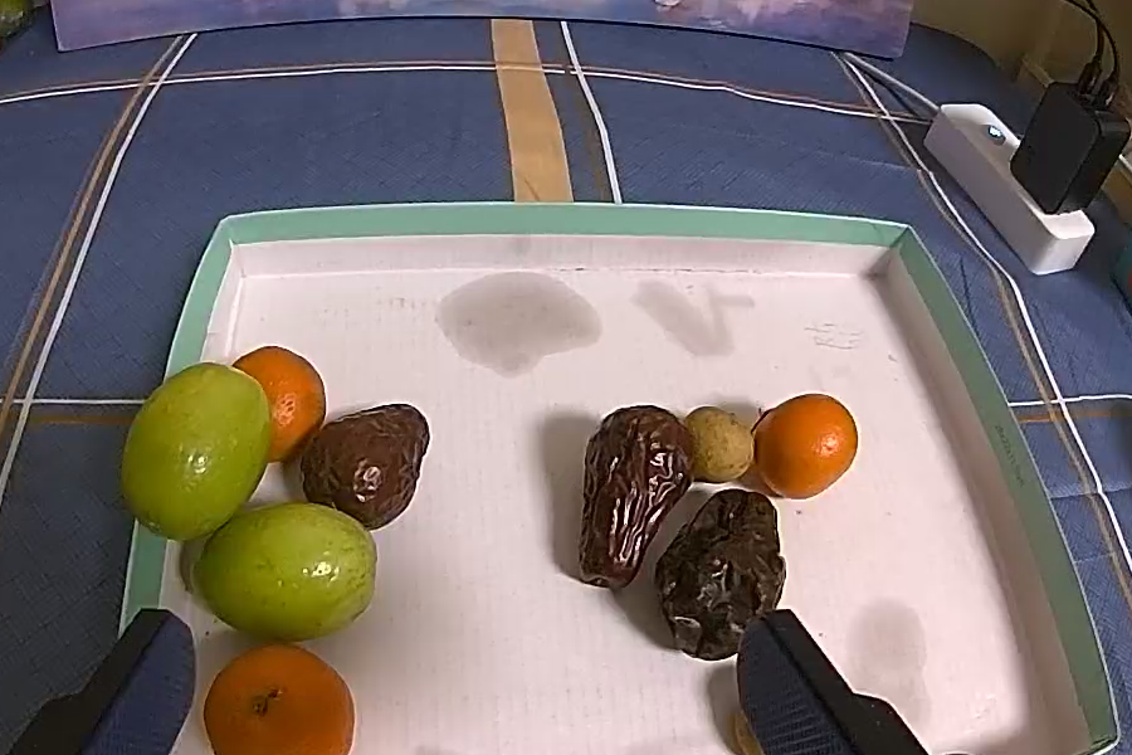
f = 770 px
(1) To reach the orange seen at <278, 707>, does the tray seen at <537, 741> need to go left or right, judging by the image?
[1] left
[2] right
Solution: 1
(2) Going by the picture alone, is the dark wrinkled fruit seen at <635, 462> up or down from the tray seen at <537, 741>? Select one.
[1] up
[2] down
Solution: 1
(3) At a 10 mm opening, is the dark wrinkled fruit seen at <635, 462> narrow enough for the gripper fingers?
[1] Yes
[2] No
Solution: 2
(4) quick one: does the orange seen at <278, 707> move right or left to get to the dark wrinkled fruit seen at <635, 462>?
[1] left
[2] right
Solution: 2
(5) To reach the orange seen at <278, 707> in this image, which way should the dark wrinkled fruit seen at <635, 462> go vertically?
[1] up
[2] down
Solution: 2
